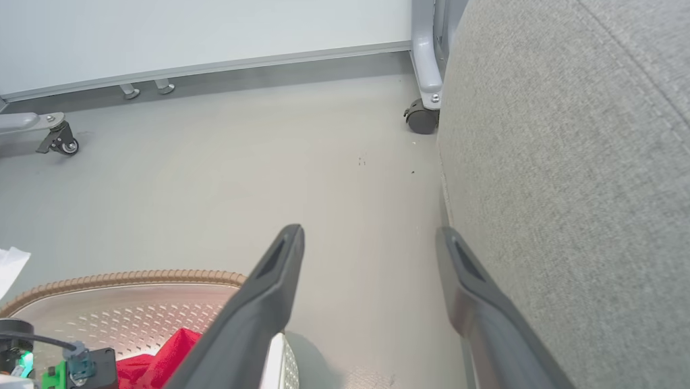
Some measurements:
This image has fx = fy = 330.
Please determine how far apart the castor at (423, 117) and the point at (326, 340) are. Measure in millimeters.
Straight line: 396mm.
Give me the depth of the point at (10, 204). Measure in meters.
Roughly 0.634m.
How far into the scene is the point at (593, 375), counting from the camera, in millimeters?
Roughly 112mm from the viewpoint.
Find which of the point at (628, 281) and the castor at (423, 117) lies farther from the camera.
The more distant is the castor at (423, 117).
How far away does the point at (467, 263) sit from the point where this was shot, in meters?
Depth: 0.090m.
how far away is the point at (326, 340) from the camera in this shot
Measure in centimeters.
That's 39.2cm.
